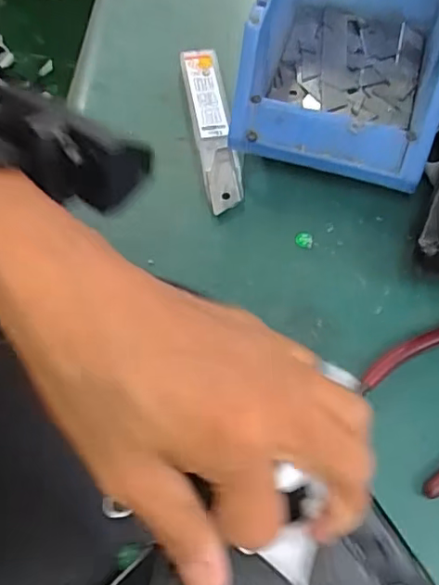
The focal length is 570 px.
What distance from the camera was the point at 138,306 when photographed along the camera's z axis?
0.590ft

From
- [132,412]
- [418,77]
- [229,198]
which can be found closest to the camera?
[132,412]

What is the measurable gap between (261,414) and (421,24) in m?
0.36

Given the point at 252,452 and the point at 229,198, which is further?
the point at 229,198

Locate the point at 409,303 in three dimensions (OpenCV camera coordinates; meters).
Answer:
(0.111, 0.007, 0.322)

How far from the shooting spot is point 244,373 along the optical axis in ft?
0.59

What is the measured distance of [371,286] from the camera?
32.9 centimetres

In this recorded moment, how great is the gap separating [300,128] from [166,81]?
0.390 feet

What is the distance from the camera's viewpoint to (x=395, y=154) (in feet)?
1.06

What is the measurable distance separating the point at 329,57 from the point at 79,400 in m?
0.32

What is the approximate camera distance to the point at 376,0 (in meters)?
0.42

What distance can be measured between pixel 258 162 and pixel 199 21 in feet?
0.43

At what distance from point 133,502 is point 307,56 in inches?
13.30

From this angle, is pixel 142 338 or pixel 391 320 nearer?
pixel 142 338

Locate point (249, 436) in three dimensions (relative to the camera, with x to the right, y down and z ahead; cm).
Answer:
(0.9, 4.4, 17.2)

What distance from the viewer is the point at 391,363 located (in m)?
0.30

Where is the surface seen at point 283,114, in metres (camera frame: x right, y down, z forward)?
(0.038, -0.104, 0.334)

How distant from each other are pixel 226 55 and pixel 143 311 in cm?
28.6

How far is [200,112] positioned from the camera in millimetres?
377

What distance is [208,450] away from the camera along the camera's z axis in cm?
17.0

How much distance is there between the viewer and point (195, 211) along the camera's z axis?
0.35m

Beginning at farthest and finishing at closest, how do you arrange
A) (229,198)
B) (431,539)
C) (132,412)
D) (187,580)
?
(229,198)
(431,539)
(187,580)
(132,412)

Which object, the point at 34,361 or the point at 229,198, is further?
the point at 229,198
